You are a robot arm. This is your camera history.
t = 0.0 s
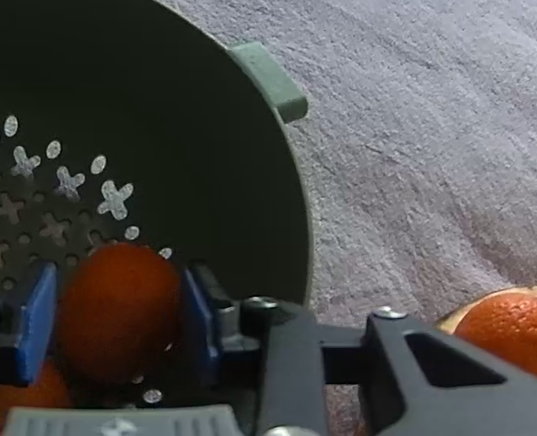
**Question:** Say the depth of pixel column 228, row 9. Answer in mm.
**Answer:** 325 mm

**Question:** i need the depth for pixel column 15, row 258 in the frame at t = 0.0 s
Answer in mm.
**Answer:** 211 mm

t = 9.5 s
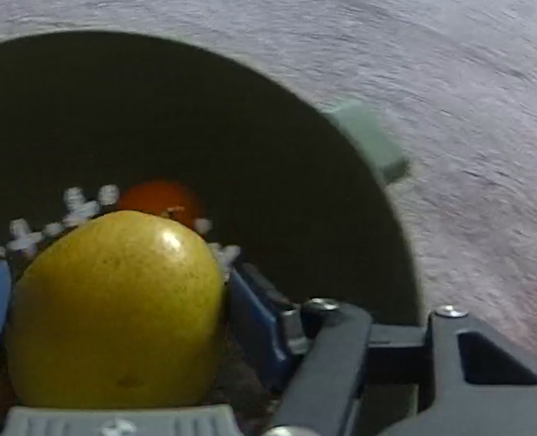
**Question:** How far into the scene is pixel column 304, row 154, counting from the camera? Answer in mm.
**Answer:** 197 mm

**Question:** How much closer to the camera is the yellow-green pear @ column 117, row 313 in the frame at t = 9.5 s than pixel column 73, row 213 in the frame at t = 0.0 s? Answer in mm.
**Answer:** 115 mm

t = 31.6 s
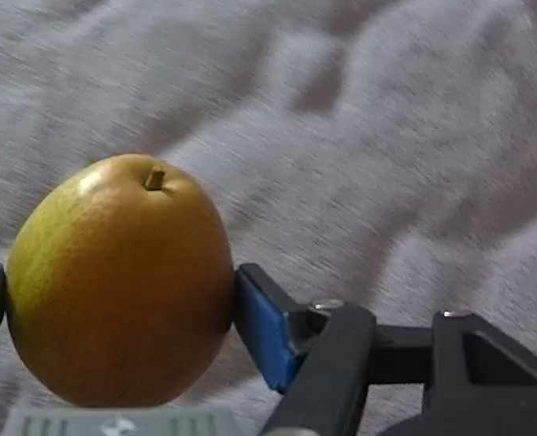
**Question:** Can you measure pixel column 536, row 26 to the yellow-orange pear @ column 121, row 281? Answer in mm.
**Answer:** 205 mm

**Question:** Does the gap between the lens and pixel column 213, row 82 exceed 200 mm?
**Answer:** Yes

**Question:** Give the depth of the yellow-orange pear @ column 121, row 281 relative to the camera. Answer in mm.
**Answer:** 116 mm

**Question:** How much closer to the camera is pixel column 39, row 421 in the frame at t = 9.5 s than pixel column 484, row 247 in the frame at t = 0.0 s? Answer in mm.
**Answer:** 223 mm

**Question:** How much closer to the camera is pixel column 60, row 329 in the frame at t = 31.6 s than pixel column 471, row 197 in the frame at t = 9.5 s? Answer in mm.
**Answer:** 155 mm

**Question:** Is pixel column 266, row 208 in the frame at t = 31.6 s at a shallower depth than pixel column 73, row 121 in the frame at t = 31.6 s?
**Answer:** Yes

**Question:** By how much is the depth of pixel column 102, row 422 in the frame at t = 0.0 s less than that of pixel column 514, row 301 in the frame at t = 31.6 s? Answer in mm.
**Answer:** 140 mm

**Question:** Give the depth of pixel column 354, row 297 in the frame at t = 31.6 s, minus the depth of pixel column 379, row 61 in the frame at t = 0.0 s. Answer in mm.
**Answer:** -113 mm

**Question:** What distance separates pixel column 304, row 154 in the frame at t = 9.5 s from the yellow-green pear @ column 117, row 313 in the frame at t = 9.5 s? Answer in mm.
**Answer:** 101 mm

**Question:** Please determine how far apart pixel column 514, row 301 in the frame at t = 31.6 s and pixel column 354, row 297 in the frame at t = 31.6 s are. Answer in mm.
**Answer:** 61 mm

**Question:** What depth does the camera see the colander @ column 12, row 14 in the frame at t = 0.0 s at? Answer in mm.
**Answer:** 194 mm

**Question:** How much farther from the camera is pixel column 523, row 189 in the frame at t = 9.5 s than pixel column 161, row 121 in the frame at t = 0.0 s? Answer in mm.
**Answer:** 67 mm

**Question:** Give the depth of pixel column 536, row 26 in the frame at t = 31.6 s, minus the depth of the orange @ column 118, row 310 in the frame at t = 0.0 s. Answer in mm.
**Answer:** 69 mm

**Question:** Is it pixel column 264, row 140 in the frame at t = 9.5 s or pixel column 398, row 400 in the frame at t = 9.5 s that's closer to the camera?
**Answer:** Pixel column 398, row 400 in the frame at t = 9.5 s

